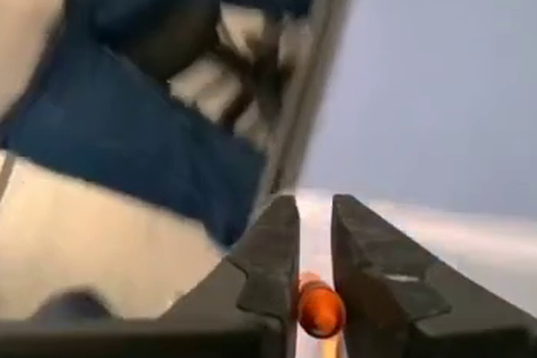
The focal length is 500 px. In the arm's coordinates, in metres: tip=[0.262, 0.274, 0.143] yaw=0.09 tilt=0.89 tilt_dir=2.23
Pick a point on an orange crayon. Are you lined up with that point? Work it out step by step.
Orange crayon: at (319, 309)
Going straight down, the gripper lands at: (467, 270)
Offset right in the image ≈ 0.012 m, ignoring height (the point only appears left of the landing spot because of the viewpoint)
Offset up in the image ≈ -0.019 m
Image right, in the arm's axes = (cos(yaw), sin(yaw)) = (cos(0.09), sin(0.09)) = (0.996, 0.090)
Image up, in the arm's axes = (-sin(yaw), cos(yaw)) = (-0.090, 0.996)
Move = offset right × image right + offset up × image up = 0.012 × (0.996, 0.090) + (-0.019) × (-0.090, 0.996) = (0.014, -0.018) m
Target = tip + move = (0.262, 0.274) + (0.014, -0.018) = (0.276, 0.256) m
Length of the move = √(0.014² + (-0.018)²) = 0.023 m
Lined up (within 0.02 m)? 0.023 ≥ 0.02, so no
